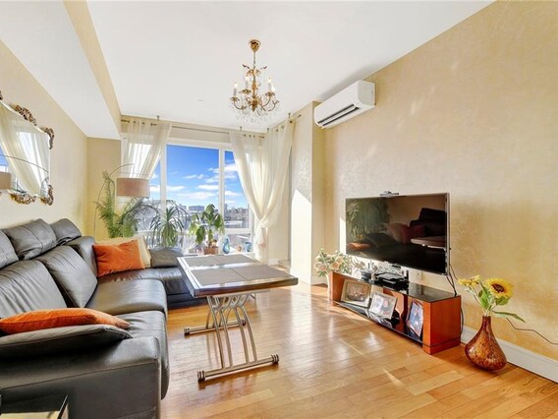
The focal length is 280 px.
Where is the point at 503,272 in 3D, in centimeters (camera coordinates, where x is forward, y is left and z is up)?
(222, -173, -49)

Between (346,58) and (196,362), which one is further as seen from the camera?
(346,58)

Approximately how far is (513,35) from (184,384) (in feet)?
11.3

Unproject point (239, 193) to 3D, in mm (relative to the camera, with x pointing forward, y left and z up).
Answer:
(5600, 816, 331)

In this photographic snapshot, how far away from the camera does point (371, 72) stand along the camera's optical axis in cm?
335

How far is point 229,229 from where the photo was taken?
554cm

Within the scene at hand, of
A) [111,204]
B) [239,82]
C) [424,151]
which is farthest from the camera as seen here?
[111,204]

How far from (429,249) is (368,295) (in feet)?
3.18

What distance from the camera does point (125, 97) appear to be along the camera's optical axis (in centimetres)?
390

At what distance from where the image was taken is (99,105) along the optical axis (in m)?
3.05

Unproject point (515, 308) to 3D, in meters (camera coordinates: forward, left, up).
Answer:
(2.15, -1.77, -0.74)

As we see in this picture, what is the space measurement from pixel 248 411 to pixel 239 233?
4153 millimetres

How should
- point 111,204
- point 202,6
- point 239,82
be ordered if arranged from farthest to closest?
point 111,204 > point 239,82 > point 202,6

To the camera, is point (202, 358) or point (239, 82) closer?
point (202, 358)

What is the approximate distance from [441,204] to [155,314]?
7.83 ft

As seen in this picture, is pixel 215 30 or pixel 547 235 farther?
pixel 215 30

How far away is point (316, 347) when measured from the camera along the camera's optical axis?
7.64 ft

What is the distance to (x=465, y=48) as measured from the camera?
2.46m

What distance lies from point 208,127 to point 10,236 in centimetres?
388

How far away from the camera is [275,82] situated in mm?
3518

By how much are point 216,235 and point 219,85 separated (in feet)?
8.46

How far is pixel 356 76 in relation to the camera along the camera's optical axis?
11.3ft

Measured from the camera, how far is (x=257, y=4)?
2198 mm
